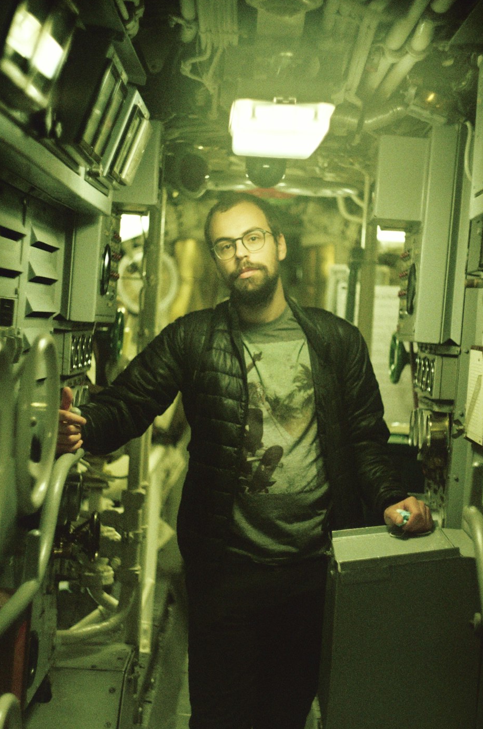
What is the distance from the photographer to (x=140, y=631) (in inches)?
139

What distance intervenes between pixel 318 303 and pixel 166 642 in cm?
316

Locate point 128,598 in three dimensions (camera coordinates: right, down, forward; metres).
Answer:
(-0.59, 1.23, 3.47)

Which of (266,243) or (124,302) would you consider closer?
(266,243)

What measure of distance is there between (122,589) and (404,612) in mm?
1899

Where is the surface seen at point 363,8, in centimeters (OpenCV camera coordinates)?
(40, -116, 215)

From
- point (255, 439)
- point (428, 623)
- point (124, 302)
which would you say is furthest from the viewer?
point (124, 302)

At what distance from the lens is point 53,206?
99.8 inches

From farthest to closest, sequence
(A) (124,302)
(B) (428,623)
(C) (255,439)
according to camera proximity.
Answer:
(A) (124,302)
(C) (255,439)
(B) (428,623)

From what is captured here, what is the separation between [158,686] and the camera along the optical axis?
360 cm

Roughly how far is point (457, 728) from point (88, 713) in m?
1.41

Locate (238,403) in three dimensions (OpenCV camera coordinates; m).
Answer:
(-0.01, 0.15, 2.56)

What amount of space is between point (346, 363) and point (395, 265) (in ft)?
10.0

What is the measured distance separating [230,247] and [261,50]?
31.6 inches

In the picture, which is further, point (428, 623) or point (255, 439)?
point (255, 439)

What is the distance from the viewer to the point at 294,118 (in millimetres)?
2761

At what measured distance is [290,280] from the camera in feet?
19.9

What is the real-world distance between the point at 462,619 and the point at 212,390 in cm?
119

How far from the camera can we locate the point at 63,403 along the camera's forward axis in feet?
7.54

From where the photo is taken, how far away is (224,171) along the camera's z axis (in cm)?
411

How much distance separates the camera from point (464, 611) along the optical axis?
202 cm

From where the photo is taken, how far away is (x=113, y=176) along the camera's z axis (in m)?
2.63

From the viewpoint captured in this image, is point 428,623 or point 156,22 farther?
point 156,22
